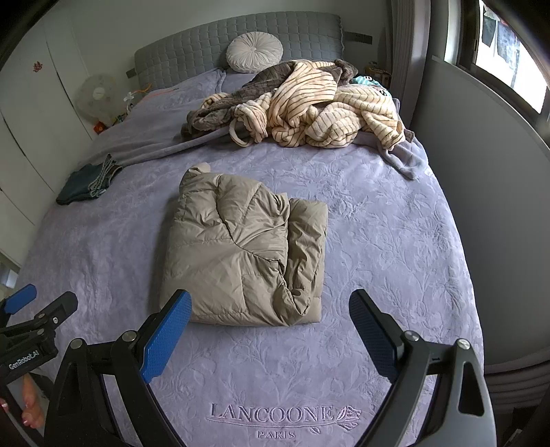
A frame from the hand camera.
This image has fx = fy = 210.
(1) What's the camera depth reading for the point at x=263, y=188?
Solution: I'd estimate 37.9 cm.
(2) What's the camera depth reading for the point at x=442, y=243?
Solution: I'd estimate 37.3 cm.
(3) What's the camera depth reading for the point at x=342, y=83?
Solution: I'd estimate 57.8 cm.
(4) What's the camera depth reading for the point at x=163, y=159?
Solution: I'd estimate 69.4 cm.
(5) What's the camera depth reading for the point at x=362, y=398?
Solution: I'd estimate 25.0 cm.
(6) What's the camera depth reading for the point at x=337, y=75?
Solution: I'd estimate 53.4 cm.
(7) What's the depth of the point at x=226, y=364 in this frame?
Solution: Close to 31.4 cm.
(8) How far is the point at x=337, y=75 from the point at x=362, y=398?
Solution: 85.5 cm or so.
